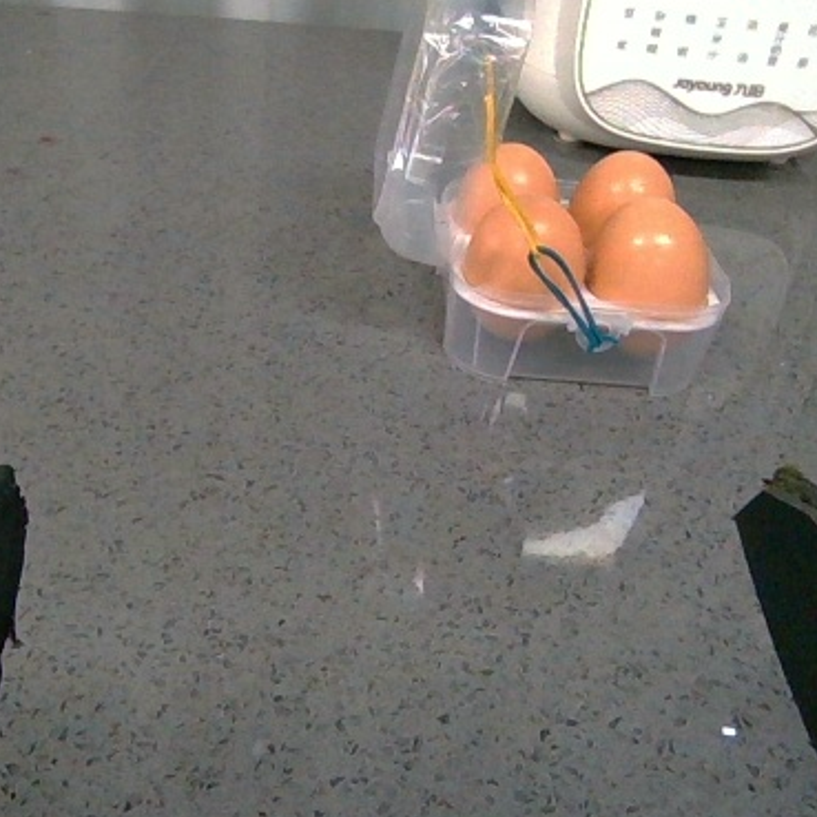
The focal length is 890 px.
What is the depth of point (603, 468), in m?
0.29
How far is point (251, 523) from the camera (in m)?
0.26
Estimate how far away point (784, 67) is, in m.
0.45
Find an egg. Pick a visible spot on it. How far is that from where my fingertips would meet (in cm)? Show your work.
Where the fingertips would meet: at (382, 501), depth ≈ 10.2 cm
Egg: at (647, 266), depth ≈ 30.7 cm
Ahead = object depth − fingertip depth = 30.7 − 10.2 = 20.5 cm
Right of the fingertips ≈ 11.0 cm
Down from the fingertips ≈ -3.8 cm
Straight-line distance = √(ahead² + right² + down²) = √(20.5² + 11.0² + (-3.8)²) = 23.6 cm
